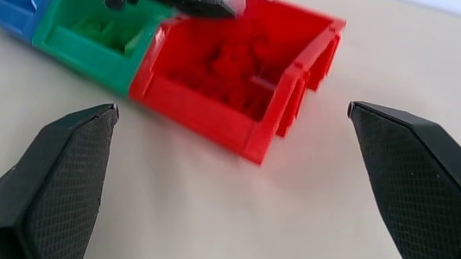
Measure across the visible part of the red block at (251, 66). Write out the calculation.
Physical size ≈ 12.2 cm
Endpoints: (165, 22), (304, 94)
Size in pixels = √((304 − 165)² + (94 − 22)²) = 157 px
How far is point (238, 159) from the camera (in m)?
0.26
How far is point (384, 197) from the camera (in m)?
0.08
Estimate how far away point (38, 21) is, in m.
0.32
